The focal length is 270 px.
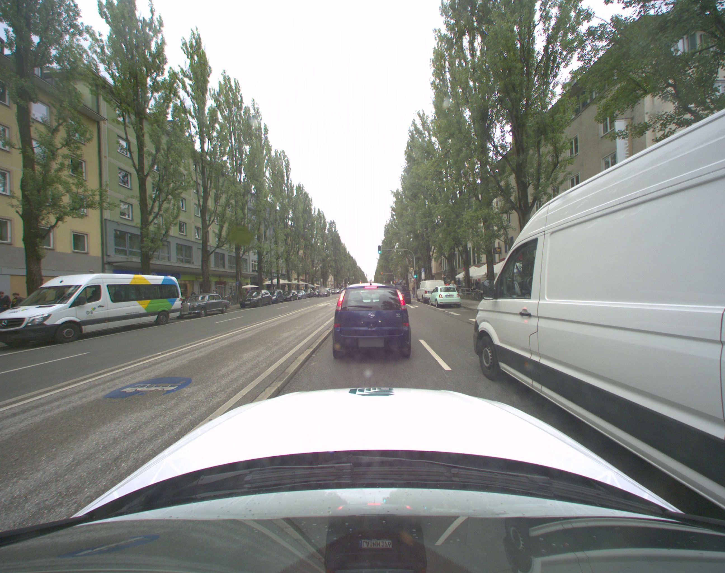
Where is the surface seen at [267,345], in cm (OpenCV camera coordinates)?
(-250, 149, 680)

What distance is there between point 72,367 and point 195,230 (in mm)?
34903

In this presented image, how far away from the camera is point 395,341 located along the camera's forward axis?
17.7 ft

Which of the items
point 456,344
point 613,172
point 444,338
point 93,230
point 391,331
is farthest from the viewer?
point 93,230

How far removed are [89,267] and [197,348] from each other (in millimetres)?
23367

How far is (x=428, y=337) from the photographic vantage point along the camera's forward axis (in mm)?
7945

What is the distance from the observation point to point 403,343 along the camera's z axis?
5.53 meters

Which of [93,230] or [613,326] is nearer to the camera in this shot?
[613,326]

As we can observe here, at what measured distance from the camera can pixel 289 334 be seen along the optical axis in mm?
8345

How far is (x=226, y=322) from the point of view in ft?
44.3

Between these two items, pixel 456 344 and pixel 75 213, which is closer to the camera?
pixel 456 344

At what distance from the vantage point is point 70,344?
9377 mm

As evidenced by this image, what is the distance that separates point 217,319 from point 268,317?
3.02 meters

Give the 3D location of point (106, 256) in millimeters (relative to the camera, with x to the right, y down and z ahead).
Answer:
(-21973, -2329, 22843)

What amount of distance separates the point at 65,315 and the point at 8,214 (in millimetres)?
14625

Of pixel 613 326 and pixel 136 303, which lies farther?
pixel 136 303

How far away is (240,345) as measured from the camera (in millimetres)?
6733

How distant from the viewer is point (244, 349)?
20.5ft

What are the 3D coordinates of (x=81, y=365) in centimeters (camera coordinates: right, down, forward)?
(-639, 177, 605)

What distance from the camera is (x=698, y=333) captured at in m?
1.53

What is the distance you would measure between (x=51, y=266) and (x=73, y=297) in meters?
14.5

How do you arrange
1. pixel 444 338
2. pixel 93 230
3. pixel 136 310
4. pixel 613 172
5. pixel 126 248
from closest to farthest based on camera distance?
pixel 613 172, pixel 444 338, pixel 136 310, pixel 93 230, pixel 126 248

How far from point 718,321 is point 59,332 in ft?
49.1
